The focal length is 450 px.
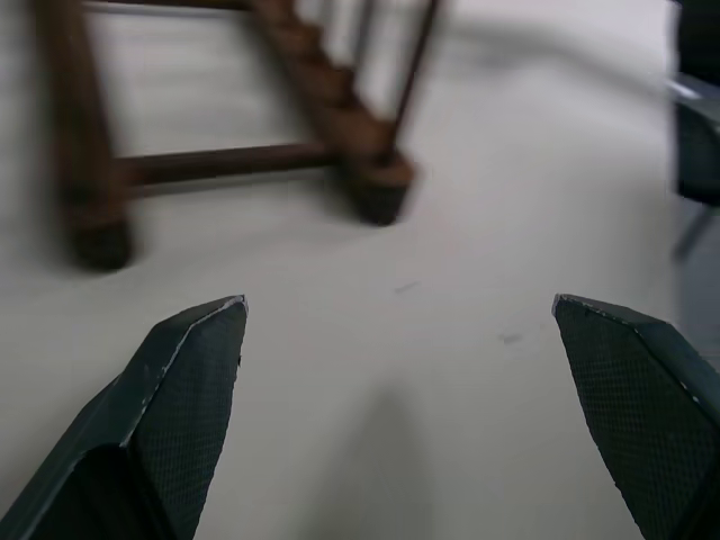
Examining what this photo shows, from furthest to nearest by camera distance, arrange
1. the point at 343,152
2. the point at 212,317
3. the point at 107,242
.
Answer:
the point at 343,152, the point at 107,242, the point at 212,317

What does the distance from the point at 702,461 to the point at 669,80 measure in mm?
398

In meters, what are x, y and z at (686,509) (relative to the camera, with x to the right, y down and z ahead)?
(0.045, 0.033, 0.061)

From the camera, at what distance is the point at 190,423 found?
0.231 ft

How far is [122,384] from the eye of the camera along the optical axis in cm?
6.3

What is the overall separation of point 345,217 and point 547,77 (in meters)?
0.218

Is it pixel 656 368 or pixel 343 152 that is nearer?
pixel 656 368

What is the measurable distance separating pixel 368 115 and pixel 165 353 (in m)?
0.145

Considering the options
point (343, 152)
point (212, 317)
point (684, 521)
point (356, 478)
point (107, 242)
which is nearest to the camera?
point (684, 521)

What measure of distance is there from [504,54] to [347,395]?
282 mm

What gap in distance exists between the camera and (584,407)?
3.52 inches

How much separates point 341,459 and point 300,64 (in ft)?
0.559

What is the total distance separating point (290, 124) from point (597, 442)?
0.170m

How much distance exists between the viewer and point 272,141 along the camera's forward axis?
0.188 meters

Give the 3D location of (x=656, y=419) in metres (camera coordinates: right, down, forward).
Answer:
(0.046, 0.023, 0.068)

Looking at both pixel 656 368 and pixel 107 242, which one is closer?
pixel 656 368

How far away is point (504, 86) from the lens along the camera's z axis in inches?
10.66

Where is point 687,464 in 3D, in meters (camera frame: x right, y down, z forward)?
(0.046, 0.027, 0.061)

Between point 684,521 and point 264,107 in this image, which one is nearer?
point 684,521

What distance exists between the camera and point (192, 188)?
6.18 inches

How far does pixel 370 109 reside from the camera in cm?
18.9

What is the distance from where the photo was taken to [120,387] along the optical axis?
0.063 metres

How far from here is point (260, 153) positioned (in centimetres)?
16.1
